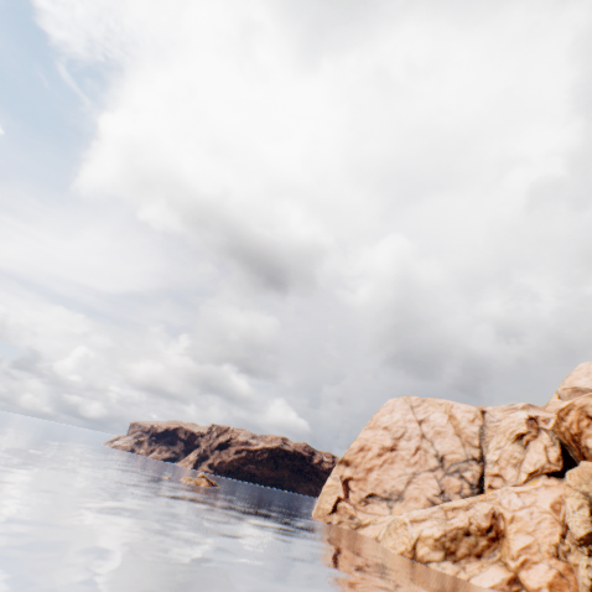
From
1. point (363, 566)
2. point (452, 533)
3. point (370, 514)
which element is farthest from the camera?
point (370, 514)

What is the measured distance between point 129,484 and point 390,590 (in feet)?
142

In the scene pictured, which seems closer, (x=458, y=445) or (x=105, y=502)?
(x=105, y=502)

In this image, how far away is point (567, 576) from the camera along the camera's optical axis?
39672 millimetres

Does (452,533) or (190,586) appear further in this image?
(452,533)

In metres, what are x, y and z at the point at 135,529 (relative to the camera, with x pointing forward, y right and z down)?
(32.93, -13.63, 20.12)

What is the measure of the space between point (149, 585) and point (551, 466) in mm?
53803

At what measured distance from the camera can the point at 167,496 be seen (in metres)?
56.2

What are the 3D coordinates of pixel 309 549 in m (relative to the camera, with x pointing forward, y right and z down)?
(40.36, 1.39, 26.83)

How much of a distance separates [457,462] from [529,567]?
3178cm

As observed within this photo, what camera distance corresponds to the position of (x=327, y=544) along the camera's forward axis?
4530 cm

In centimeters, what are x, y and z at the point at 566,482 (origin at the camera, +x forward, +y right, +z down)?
(4173, 2920, 2039)

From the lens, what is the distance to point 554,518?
45.5 meters

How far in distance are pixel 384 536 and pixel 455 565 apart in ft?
40.9

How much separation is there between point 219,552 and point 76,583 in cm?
1429

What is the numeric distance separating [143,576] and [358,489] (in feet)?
199

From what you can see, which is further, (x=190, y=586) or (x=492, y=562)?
(x=492, y=562)

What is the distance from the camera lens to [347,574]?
33.2m

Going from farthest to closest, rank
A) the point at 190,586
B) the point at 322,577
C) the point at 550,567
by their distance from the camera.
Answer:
the point at 550,567 → the point at 322,577 → the point at 190,586

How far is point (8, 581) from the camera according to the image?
18.1 meters

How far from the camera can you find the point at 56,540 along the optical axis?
2554cm

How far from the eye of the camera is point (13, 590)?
1734 centimetres

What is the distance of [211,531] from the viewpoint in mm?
38441
